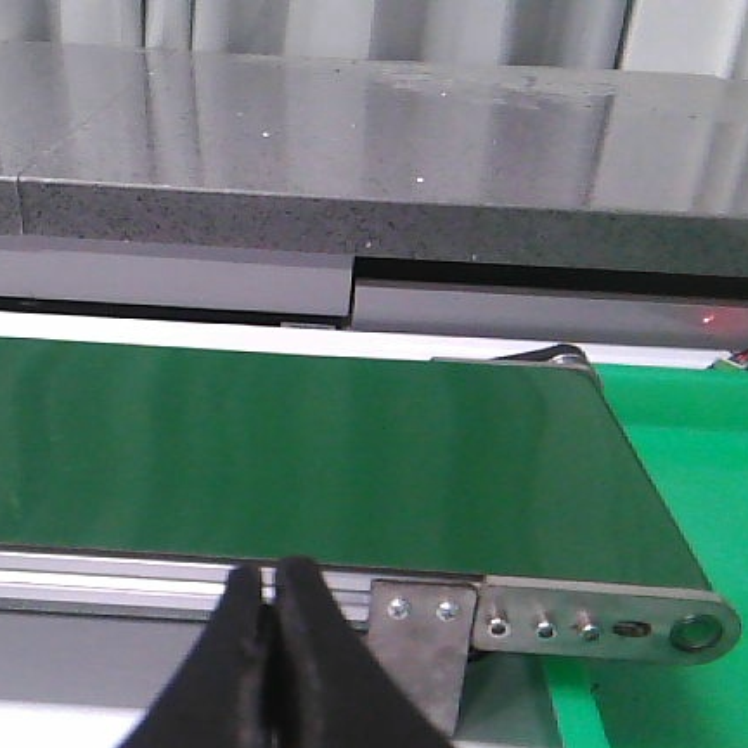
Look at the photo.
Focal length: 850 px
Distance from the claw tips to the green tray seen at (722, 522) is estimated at 36.9 cm.
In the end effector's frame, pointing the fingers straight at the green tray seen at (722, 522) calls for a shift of 21.4 cm to the right and 13.1 cm down.
